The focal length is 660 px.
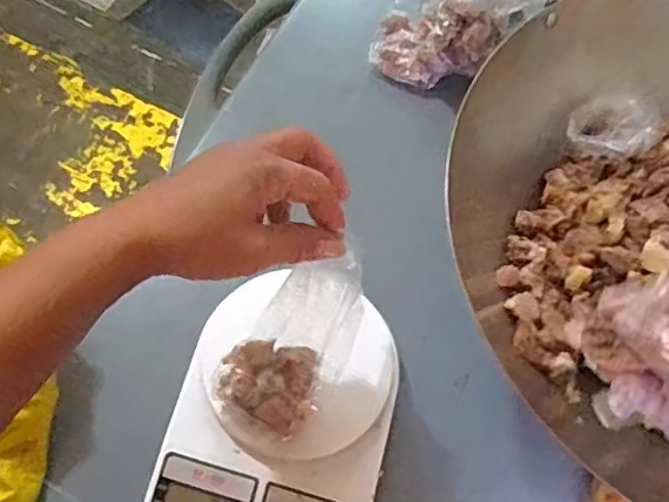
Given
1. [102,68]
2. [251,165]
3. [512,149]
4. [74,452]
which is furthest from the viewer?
[102,68]

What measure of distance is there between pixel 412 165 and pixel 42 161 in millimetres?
1196

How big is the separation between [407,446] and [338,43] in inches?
14.96

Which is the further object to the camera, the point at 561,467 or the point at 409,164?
the point at 409,164

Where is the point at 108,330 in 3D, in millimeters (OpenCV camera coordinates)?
(-184, 65, 522)

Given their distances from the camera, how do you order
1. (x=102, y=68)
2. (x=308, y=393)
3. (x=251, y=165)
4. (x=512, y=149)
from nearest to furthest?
(x=251, y=165)
(x=308, y=393)
(x=512, y=149)
(x=102, y=68)

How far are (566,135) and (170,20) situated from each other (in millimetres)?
1451

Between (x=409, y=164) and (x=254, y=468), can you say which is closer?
(x=254, y=468)

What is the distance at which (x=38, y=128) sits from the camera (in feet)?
5.08

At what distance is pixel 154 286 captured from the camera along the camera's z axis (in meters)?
0.53

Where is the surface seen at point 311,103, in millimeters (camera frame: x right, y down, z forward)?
(-22, -138, 621)

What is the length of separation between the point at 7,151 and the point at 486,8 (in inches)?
51.04

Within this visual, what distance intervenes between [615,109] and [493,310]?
207 millimetres

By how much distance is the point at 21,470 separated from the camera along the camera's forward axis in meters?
0.44

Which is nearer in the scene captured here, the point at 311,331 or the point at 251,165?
the point at 251,165

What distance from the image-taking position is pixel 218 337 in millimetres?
487

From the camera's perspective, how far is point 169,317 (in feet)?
1.73

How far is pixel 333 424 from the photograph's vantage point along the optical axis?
1.503ft

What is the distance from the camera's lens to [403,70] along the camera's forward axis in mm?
621

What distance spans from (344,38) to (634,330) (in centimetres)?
40.1

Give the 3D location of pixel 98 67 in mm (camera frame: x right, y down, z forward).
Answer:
(-609, -472, 1661)

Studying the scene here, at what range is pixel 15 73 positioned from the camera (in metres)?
1.61

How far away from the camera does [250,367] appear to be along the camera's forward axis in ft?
1.44
